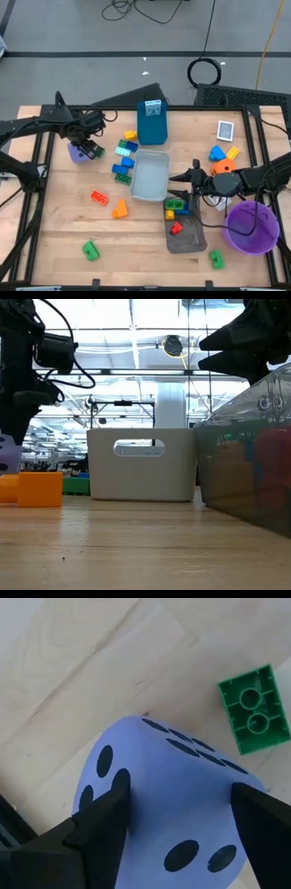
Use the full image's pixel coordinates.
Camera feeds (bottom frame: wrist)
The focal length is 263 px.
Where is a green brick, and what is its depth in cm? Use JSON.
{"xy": [255, 709], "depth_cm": 15.6}
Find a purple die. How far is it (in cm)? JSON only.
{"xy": [164, 803], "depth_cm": 9.7}
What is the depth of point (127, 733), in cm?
11.2
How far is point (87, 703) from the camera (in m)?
0.20
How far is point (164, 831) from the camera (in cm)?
10.0
